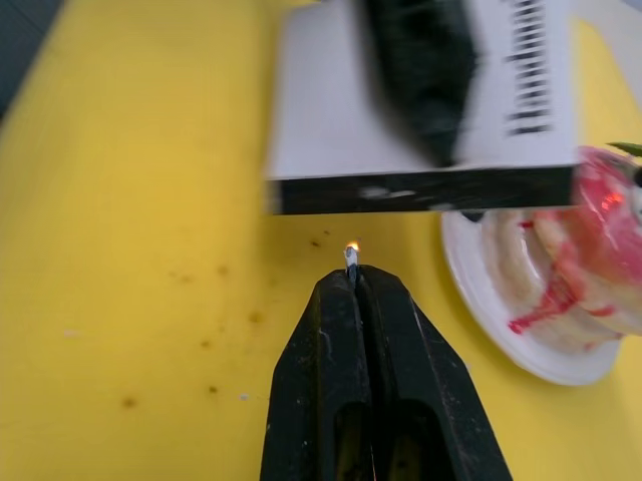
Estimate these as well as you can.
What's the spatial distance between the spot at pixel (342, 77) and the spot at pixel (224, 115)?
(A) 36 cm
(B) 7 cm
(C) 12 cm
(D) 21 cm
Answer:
(B) 7 cm
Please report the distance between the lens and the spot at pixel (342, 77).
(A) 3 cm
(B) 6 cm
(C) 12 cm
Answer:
(C) 12 cm
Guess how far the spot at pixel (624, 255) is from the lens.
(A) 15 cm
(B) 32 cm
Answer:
(A) 15 cm
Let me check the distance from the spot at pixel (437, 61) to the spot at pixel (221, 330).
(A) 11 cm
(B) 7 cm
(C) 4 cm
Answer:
(A) 11 cm
